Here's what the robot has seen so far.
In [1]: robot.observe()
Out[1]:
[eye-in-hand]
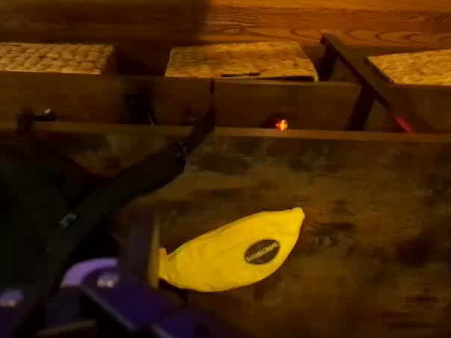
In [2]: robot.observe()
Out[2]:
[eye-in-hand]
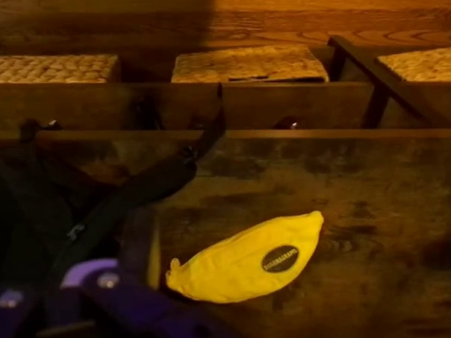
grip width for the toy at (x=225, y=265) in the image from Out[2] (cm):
8.6
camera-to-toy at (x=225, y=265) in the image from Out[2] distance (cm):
69.4
